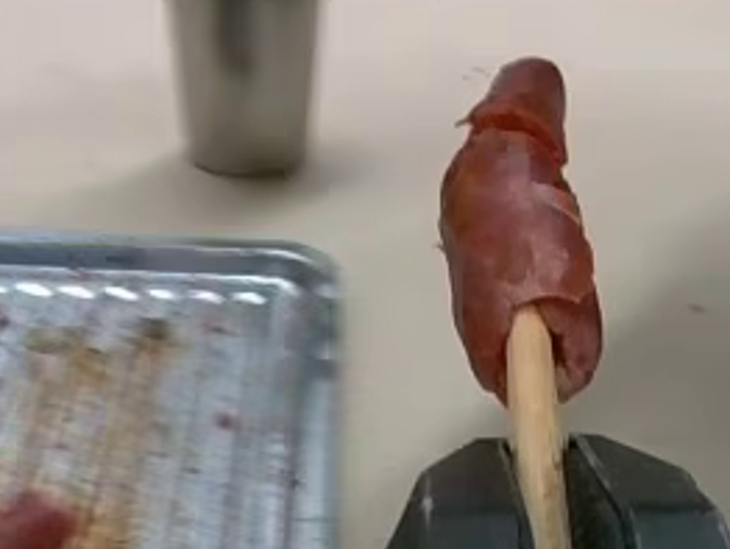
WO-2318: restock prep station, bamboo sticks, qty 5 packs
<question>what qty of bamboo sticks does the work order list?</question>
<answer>5 packs</answer>
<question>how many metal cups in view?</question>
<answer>Just one</answer>
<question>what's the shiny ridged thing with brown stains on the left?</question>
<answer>It's a metal tray with residue on it.</answer>
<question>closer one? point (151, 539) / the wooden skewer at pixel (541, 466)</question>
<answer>The wooden skewer at pixel (541, 466) is closer to the camera.</answer>
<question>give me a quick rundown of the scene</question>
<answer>A dark gripper is holding a pale stick with a reddish, meat-like piece on its end, over a light beige surface. A silvery ridged tray with brown and red residue sits on the left, and part of a metal cup shows at the top.</answer>
